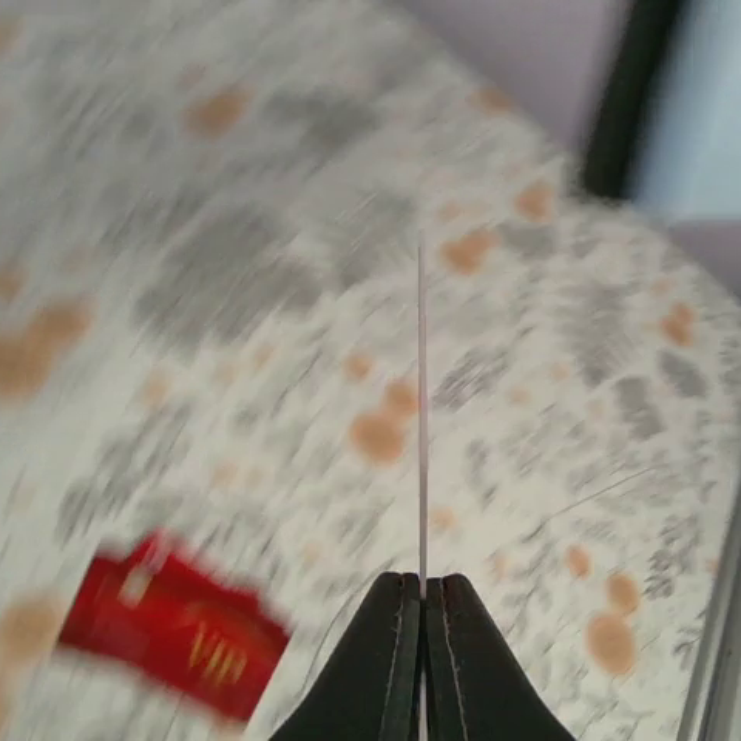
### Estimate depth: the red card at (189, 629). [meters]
0.324 meters.

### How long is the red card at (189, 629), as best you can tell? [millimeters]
101 millimeters.

